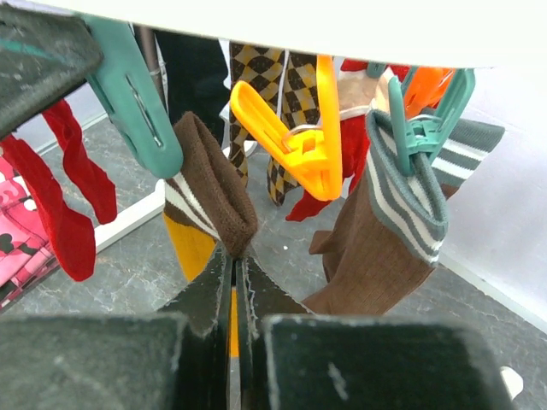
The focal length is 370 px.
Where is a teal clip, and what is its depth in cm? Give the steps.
Position in the image: (121, 83)
Edges: (103, 106), (153, 85)
Size in the image = √((153 - 103)² + (106 - 85)²) = 54 px
True size ≈ 1.7 cm
Depth = focal length · true size / size in the image = 370 · 1.7 / 54 = 11.6 cm
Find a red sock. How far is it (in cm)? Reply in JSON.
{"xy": [68, 225], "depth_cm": 31.1}
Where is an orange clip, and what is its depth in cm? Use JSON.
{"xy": [300, 151], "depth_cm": 13.0}
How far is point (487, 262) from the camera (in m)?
0.557
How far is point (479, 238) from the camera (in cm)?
54.6
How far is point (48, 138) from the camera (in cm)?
72.9
